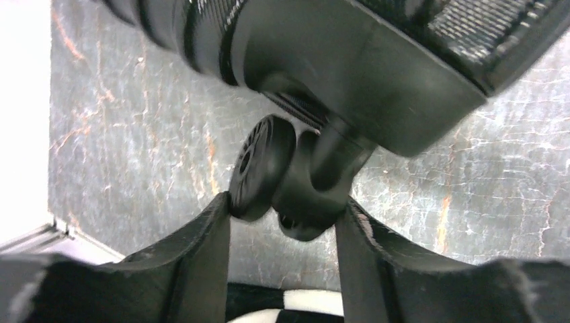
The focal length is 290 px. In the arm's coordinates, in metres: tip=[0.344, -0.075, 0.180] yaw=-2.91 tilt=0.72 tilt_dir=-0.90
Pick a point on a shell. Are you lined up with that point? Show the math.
Shell: pixel (349, 67)
Where the gripper would land if lowered vertically: (344, 143)
Offset right in the picture ≈ 0.038 m
Offset up in the picture ≈ 0.060 m
Picture right, in the arm's axes = (cos(yaw), sin(yaw)) = (cos(-2.91), sin(-2.91)) = (-0.973, -0.230)
Picture up, in the arm's axes = (-sin(yaw), cos(yaw)) = (0.230, -0.973)
Move = offset right × picture right + offset up × picture up = 0.038 × (-0.973, -0.230) + 0.060 × (0.230, -0.973) = (-0.023, -0.067) m
Goal = tip + move = (0.344, -0.075) + (-0.023, -0.067) = (0.321, -0.142) m
Length of the move = √((-0.023)² + (-0.067)²) = 0.071 m
Lined up (within 0.02 m)? 0.071 ≥ 0.02, so no
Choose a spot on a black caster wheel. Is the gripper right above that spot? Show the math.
Black caster wheel: pixel (259, 168)
Where the gripper would land if lowered vertically: (344, 143)
Offset right in the picture ≈ 0.000 m
Offset up in the picture ≈ 0.024 m (measured parallel to the ground, though from here the point appears below the landing spot)
Picture right, in the arm's axes = (cos(yaw), sin(yaw)) = (cos(-2.91), sin(-2.91)) = (-0.973, -0.230)
Picture up, in the arm's axes = (-sin(yaw), cos(yaw)) = (0.230, -0.973)
Move = offset right × picture right + offset up × picture up = 0.000 × (-0.973, -0.230) + 0.024 × (0.230, -0.973) = (0.006, -0.023) m
Goal = tip + move = (0.344, -0.075) + (0.006, -0.023) = (0.350, -0.098) m
Length of the move = √(0.006² + (-0.023)²) = 0.024 m
Lined up (within 0.02 m)? 0.024 ≥ 0.02, so no
